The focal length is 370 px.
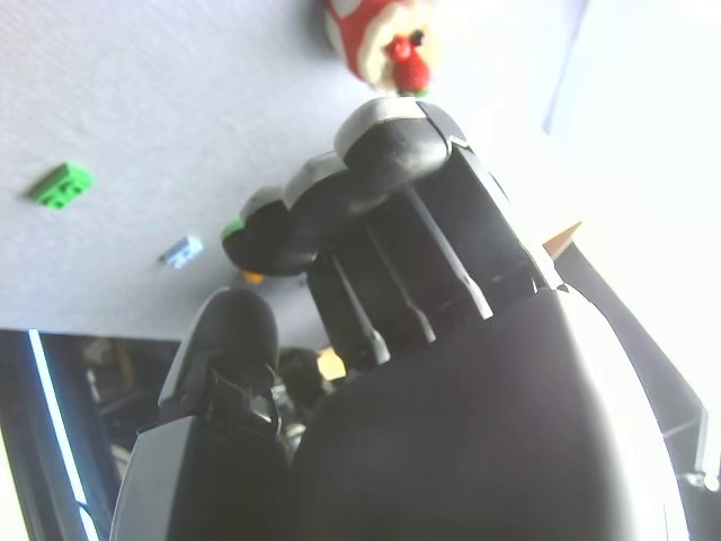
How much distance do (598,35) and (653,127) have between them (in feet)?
0.344

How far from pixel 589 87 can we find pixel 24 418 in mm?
826

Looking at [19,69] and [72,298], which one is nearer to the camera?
[19,69]

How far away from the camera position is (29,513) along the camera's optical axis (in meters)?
0.434

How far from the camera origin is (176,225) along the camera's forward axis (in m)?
0.314

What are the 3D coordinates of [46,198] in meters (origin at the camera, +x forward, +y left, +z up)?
(0.231, 0.216, 0.057)

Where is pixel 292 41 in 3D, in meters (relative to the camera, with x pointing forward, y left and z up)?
(0.229, 0.058, 0.153)

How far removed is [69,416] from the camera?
55.2cm

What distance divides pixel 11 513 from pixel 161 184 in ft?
1.545

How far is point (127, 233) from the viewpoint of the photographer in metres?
0.294

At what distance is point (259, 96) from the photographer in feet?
0.822

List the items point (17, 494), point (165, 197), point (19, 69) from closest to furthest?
point (19, 69), point (165, 197), point (17, 494)

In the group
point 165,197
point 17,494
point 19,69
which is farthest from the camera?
point 17,494

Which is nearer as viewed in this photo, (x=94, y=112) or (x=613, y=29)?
(x=94, y=112)

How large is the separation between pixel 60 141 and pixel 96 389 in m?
0.581

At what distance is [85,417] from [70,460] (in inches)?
3.05

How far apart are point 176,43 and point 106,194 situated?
0.389ft

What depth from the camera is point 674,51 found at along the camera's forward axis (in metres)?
0.298

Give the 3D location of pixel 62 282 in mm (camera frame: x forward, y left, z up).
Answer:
(301, 266, 5)

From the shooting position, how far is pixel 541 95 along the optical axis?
43.6cm

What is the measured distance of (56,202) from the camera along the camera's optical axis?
0.236m

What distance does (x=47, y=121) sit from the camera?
0.645ft

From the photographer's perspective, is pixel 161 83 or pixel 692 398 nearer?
pixel 161 83
